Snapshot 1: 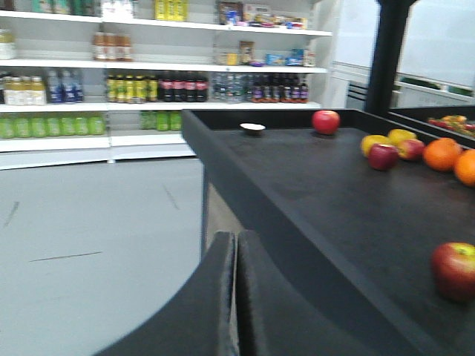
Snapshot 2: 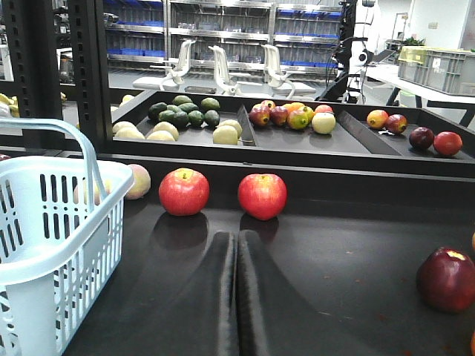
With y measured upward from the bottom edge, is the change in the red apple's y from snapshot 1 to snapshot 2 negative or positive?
negative
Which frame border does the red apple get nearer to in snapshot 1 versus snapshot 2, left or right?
right
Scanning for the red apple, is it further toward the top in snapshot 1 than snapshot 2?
yes
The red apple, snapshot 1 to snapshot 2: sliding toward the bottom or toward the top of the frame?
toward the bottom
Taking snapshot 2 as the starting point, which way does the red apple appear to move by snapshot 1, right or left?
right
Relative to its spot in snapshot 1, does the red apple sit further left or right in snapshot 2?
left
